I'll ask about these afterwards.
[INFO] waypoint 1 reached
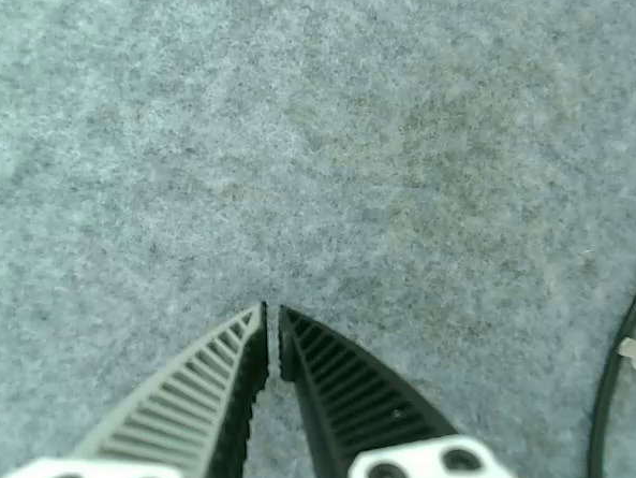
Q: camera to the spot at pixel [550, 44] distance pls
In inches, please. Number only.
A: 7.1
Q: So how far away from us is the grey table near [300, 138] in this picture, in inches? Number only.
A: 6.2
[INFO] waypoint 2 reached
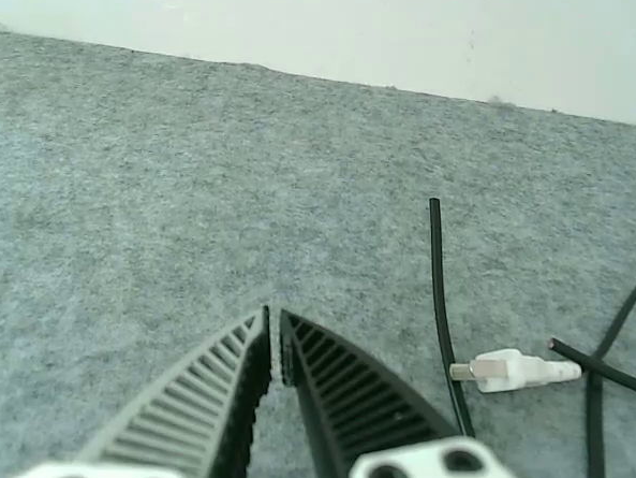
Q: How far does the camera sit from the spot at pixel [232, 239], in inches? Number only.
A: 9.5
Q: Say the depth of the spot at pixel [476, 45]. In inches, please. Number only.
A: 13.7
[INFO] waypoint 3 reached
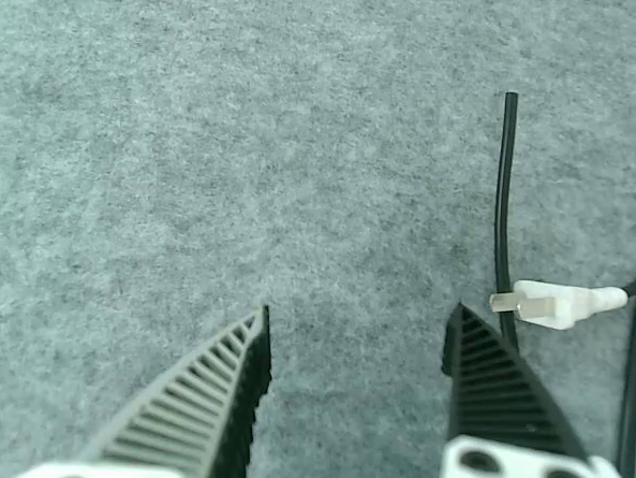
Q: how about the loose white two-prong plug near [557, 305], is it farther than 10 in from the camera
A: no
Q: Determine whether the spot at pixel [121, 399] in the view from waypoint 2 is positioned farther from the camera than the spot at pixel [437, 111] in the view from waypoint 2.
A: no
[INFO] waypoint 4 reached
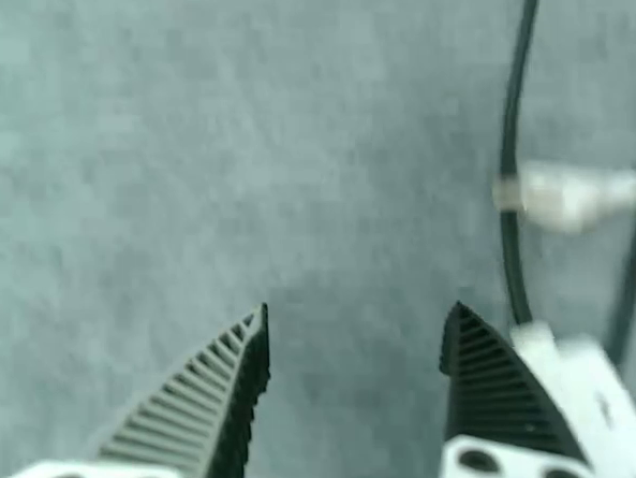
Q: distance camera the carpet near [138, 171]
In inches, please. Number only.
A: 6.2
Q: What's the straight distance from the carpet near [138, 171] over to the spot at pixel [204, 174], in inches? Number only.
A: 0.8
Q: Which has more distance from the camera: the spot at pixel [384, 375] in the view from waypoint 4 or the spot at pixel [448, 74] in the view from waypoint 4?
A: spot at pixel [448, 74] in the view from waypoint 4
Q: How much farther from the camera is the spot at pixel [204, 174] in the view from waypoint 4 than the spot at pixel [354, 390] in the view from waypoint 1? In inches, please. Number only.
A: 2.6
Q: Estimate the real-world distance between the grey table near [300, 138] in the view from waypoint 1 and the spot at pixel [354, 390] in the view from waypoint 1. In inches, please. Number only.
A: 3.5
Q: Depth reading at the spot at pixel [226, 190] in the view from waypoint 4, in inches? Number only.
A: 6.3
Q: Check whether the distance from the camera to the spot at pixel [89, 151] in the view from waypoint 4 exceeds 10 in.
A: no
